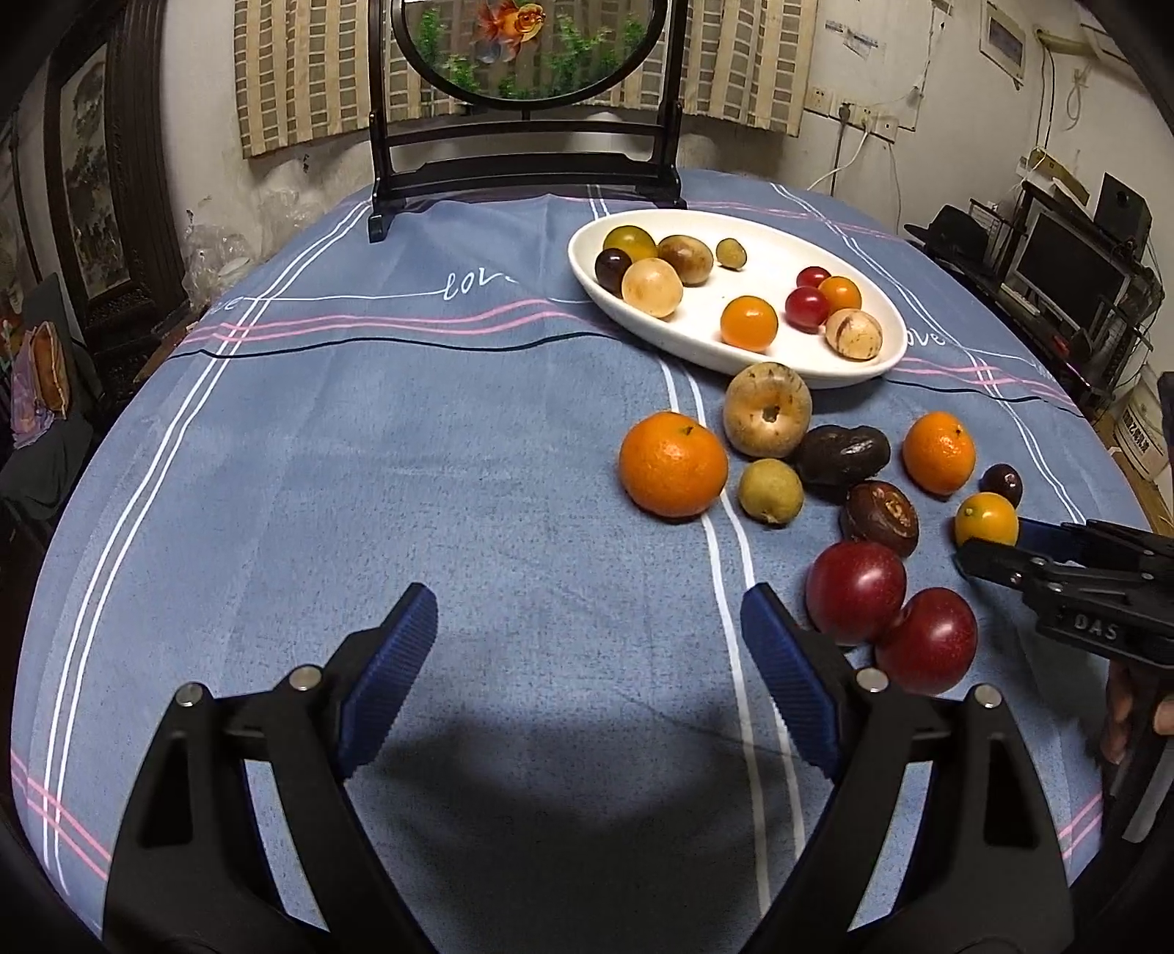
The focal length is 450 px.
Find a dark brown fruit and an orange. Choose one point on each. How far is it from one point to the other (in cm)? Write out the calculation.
Dark brown fruit: pixel (878, 514), depth ≈ 16.3 cm
Orange: pixel (674, 468), depth ≈ 16.5 cm
Offset across the image ≈ 9.4 cm
Depth offset = 16.5 − 16.3 = 0.2 cm
Total distance = √(offset across the image² + depth offset²) = √(9.4² + 0.2²) = 9.4 cm
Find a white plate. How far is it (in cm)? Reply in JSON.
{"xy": [776, 256], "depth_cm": 36.0}
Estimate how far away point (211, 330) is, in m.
0.255
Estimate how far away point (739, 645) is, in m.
0.148
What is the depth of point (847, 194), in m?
1.001
